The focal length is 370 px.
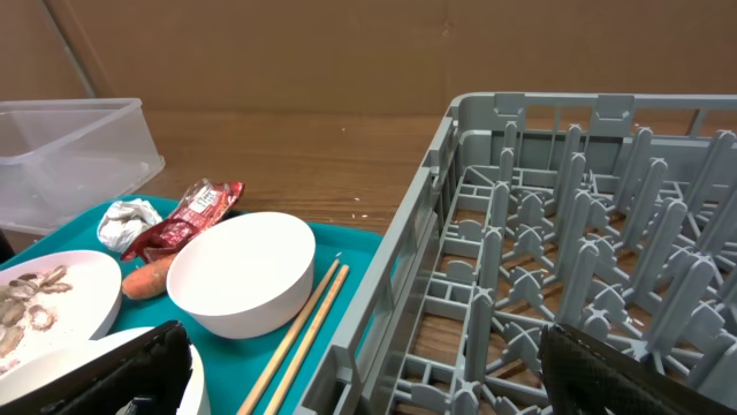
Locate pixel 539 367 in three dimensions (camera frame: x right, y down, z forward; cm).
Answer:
(11.3, 10.4, 24.0)

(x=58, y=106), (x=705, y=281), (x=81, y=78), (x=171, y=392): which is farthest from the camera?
(x=81, y=78)

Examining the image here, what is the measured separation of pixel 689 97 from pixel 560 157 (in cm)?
11.1

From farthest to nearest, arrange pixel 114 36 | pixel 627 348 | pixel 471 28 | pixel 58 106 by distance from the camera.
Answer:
pixel 114 36 → pixel 58 106 → pixel 471 28 → pixel 627 348

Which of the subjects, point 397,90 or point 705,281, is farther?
point 397,90

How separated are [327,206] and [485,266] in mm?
238

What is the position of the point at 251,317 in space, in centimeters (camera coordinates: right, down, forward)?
(-8.2, 8.0, 26.8)

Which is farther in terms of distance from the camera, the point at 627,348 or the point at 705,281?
the point at 627,348

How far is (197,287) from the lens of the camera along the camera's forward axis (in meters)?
0.311

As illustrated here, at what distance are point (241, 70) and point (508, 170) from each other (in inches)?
22.61

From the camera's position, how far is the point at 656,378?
64 millimetres

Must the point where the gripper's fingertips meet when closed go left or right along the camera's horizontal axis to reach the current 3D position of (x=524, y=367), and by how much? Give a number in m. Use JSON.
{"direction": "right", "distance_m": 0.107}

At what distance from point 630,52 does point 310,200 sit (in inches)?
17.90

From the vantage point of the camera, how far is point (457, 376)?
231 millimetres

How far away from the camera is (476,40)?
0.536 metres

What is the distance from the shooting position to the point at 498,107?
15.46 inches

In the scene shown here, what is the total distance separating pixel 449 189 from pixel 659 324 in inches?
7.81

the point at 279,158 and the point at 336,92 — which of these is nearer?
the point at 279,158

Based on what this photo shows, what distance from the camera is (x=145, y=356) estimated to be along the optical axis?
0.251ft

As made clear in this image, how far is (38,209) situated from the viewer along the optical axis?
447 millimetres

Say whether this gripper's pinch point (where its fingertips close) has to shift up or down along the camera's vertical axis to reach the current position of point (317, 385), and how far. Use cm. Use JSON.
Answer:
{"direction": "down", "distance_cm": 4.2}

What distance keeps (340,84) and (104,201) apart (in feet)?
1.313

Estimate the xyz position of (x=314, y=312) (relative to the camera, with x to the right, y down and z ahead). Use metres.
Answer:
(-0.042, 0.089, 0.312)

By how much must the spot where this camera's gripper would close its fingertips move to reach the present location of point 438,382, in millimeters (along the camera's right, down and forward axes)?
(49, 82, 152)

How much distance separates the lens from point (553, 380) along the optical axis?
89mm

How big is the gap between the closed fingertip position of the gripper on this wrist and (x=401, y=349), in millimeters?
162

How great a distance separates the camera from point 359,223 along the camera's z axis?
0.408 meters
